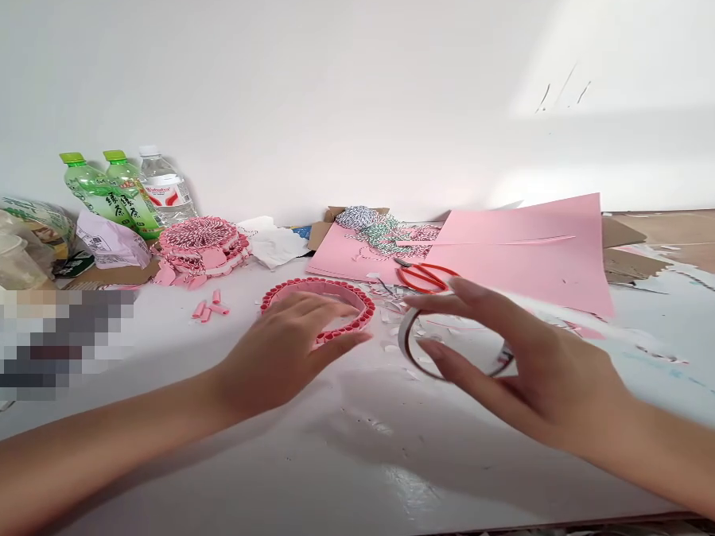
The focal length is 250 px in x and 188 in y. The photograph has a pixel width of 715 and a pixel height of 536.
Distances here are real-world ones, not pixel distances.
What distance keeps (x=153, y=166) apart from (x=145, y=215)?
0.13 m

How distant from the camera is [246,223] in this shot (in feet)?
1.63

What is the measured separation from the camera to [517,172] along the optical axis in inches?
24.70

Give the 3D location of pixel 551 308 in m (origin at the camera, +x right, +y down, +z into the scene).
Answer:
(0.120, 0.035, 0.201)

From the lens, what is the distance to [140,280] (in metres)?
0.33

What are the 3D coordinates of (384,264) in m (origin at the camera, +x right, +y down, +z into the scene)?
(0.039, -0.007, 0.434)

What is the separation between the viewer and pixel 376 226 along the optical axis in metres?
0.52

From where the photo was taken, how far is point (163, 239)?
34.4 cm

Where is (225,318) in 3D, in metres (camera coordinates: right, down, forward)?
(-0.165, 0.085, 0.291)

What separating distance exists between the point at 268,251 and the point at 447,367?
0.37m

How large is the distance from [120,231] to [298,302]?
32.3 centimetres

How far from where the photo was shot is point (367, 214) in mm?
520

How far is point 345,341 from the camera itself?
188mm

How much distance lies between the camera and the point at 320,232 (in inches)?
19.76

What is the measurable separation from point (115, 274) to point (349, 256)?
396mm

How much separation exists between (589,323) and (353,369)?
18.0cm

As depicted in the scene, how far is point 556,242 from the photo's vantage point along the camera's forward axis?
1.612ft

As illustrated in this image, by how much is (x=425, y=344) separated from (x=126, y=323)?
341 mm
